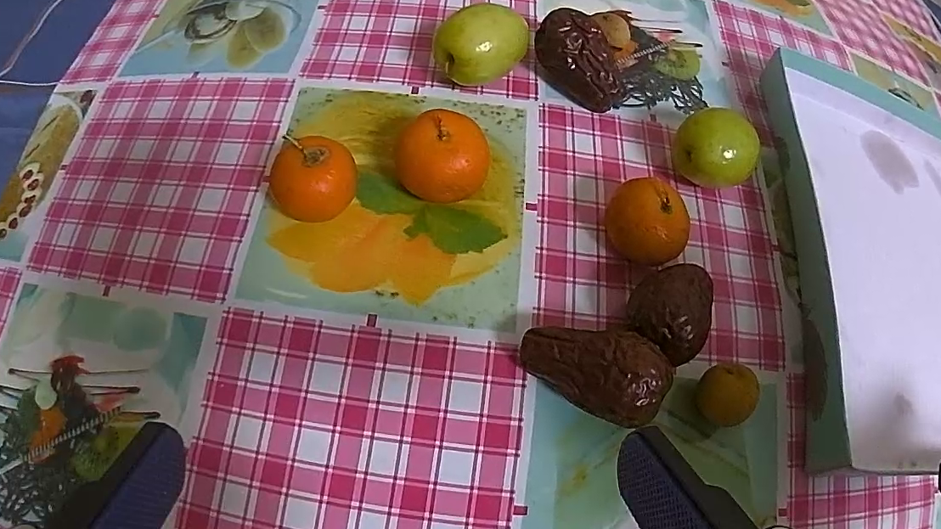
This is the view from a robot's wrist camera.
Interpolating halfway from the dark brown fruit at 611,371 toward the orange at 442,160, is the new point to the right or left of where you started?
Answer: left
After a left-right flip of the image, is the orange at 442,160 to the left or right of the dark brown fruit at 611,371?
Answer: right
